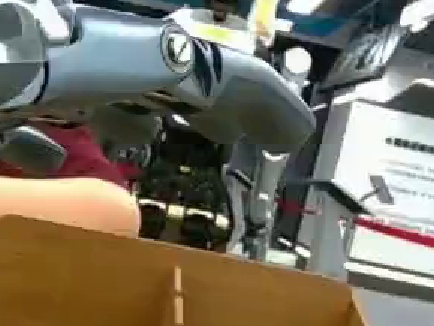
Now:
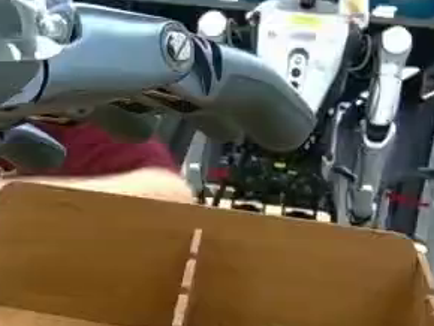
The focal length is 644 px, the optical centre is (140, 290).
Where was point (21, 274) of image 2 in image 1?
[11, 300]
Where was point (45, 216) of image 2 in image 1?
[36, 247]
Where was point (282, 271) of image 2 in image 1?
[246, 307]
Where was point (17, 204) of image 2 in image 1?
[7, 233]
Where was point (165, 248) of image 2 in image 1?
[143, 283]
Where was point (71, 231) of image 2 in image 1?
[64, 262]
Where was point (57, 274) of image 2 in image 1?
[48, 300]
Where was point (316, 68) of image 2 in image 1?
hidden
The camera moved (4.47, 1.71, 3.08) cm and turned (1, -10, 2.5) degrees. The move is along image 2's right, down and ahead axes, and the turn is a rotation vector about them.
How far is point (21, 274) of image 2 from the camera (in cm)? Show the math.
Same point in image 1: (11, 300)
Lens distortion: small
Without the rotation = (11, 300) rotated by (-1, 10, -2.5) degrees = (126, 314)
Disparity in x = 126 − 21 = 105 px
Pixels from centre = 126 − 140 = -14 px
Depth = (focal length × move right − pixels from centre × move ahead) ÷ disparity = (644 × 4.47 − (-14) × 3.08) ÷ 105 = (2878.68 − (-43.12)) ÷ 105 = 2921.8 ÷ 105 = 27.8 cm
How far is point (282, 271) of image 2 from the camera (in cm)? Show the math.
Same point in image 1: (246, 307)
Lens distortion: small
Without the rotation = (246, 307) rotated by (-1, 10, -2.5) degrees = (367, 312)
Disparity in x = 367 − 282 = 85 px
Pixels from centre = 367 − 140 = 227 px
Depth = (focal length × move right − pixels from centre × move ahead) ÷ disparity = (644 × 4.47 − 227 × 3.08) ÷ 85 = (2878.68 − 699.16) ÷ 85 = 2179.52 ÷ 85 = 25.6 cm
